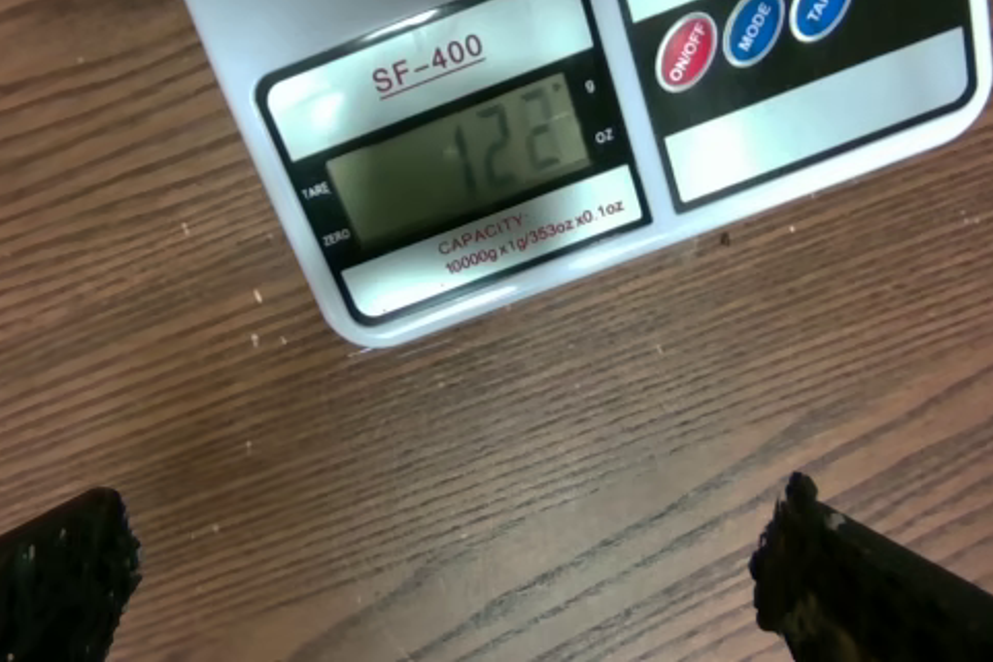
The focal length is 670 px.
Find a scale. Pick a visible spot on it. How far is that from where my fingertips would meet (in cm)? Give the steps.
Where the fingertips would meet: at (456, 530), depth ≈ 9.5 cm
Scale: at (534, 93), depth ≈ 13.5 cm
Forward = object depth - fingertip depth = 13.5 - 9.5 = 4.0 cm
Right of the fingertips ≈ 1.5 cm
Down from the fingertips ≈ -7.4 cm
Straight-line distance = √(forward² + right² + down²) = √(4.0² + 1.5² + (-7.4)²) = 8.5 cm
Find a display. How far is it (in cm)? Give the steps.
Position in the image: (425, 178)
Edge pixels: (346, 209), (577, 120)
Span in the image = √((577 - 346)² + (209 - 120)²) = 248 px
Physical span ≈ 5.1 cm
Depth = focal length · physical span / span in the image = 670 · 5.1 / 248 = 13.8 cm
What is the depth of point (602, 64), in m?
0.134
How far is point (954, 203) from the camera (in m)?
0.161
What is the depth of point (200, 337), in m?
0.161
